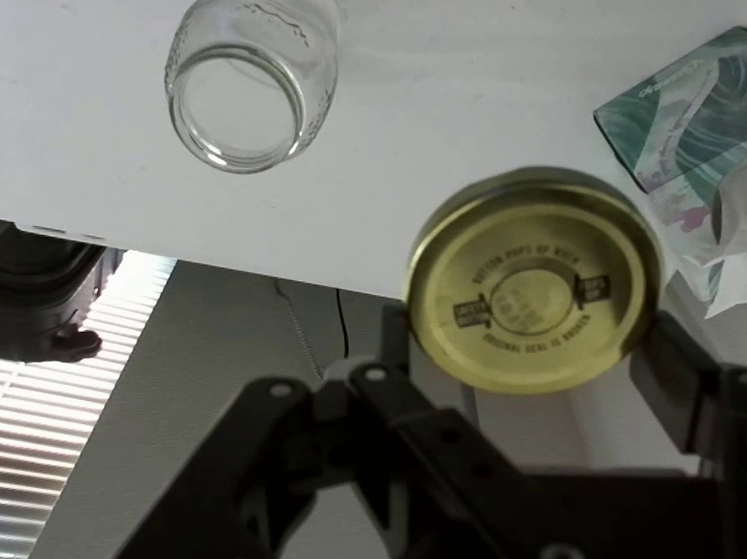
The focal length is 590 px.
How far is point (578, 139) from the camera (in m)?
0.472
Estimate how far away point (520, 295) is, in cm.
15.2
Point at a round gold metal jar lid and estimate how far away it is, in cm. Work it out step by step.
Position in the image: (533, 287)
Endpoints: (408, 280), (658, 280)
Span in pixels = 658 - 408 = 250 px
True span: about 6.3 cm
Distance = focal length * true span / span in pixels = 590 * 6.3 / 250 = 14.9 cm
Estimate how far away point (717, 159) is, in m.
0.334
